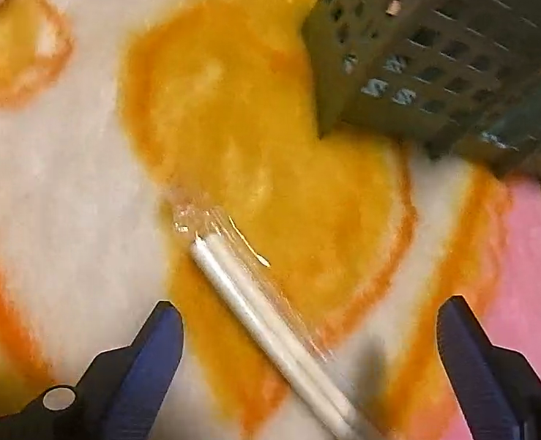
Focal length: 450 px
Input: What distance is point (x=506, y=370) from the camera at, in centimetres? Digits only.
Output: 8.1
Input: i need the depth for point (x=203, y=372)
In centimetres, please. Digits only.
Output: 11.9
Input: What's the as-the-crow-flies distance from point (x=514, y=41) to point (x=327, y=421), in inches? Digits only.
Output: 5.5
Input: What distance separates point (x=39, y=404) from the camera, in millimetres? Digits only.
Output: 74
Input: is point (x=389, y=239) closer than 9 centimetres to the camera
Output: no
